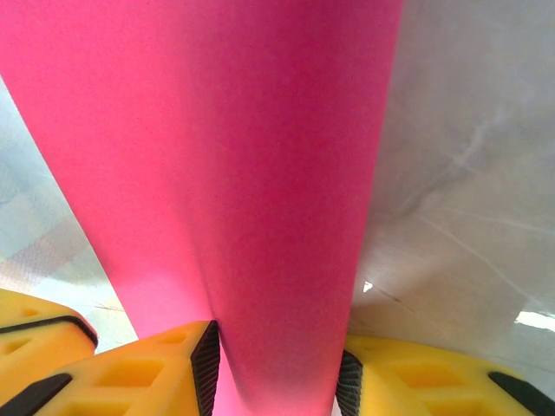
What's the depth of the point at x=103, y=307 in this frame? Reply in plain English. The point at x=103, y=307 is at a depth of 12.1 cm.
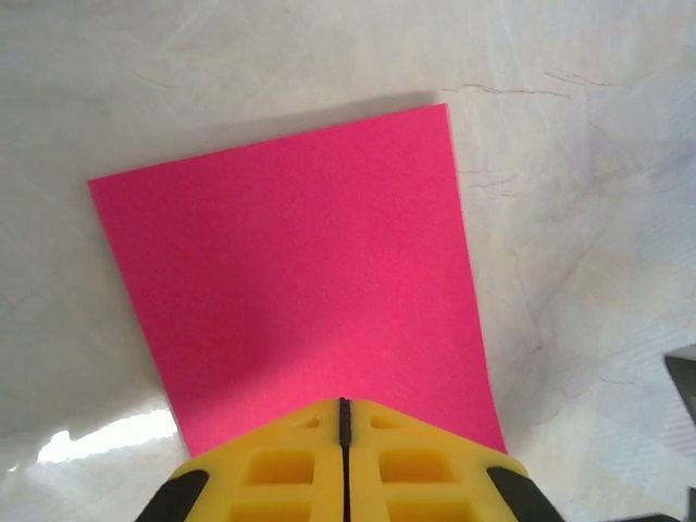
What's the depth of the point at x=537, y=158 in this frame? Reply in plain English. The point at x=537, y=158 is at a depth of 16.5 cm.
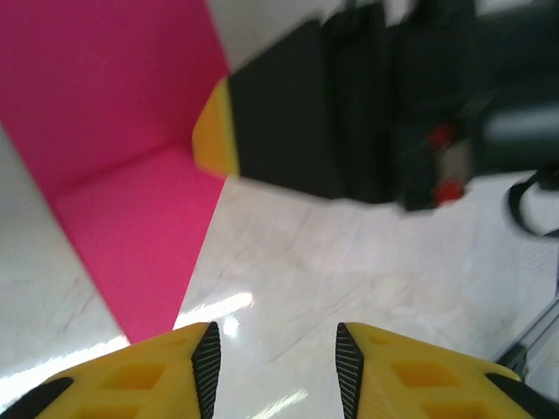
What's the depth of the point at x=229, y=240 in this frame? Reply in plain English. The point at x=229, y=240 is at a depth of 17.4 cm.
